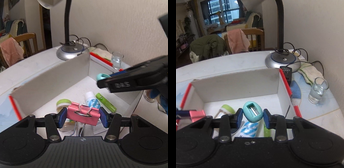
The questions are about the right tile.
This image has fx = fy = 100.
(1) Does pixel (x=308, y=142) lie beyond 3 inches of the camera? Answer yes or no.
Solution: No.
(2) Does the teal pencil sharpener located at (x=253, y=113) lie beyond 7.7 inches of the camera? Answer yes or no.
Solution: No.
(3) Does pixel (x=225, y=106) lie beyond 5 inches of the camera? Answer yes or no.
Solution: Yes.
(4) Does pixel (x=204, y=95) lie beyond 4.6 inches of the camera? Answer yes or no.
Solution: Yes.
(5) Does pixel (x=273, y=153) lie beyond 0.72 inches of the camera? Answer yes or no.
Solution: Yes.
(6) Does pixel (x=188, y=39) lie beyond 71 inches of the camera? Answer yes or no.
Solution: Yes.
